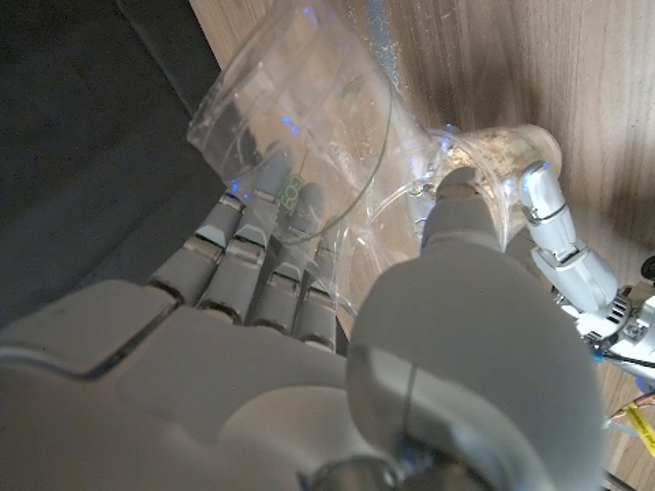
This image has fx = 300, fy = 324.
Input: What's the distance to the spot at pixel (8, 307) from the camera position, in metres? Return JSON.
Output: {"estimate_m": 0.31}
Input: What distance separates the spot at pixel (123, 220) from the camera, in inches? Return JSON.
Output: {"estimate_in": 15}
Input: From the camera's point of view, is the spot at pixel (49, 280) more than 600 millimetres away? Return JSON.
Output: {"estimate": false}
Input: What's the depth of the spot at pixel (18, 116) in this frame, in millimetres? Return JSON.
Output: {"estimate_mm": 310}
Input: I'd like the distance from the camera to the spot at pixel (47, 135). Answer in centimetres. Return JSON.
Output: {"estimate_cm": 33}
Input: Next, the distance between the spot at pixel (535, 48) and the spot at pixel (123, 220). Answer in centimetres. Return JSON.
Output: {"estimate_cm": 48}
